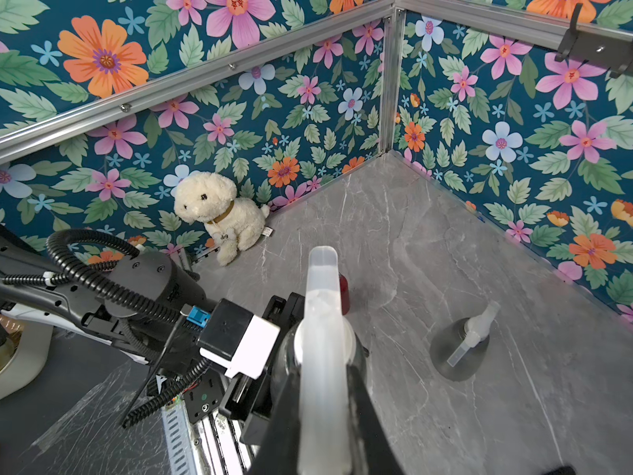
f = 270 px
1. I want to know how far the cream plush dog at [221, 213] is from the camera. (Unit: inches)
26.1
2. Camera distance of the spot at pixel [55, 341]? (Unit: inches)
25.5
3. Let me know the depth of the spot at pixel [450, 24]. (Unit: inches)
22.3
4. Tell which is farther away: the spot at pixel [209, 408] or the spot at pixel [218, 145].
spot at pixel [218, 145]
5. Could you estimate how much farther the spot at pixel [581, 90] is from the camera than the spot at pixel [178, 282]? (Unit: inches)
7.8
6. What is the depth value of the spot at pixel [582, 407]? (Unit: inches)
18.1
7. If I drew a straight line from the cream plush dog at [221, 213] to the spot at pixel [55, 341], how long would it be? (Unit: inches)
19.3
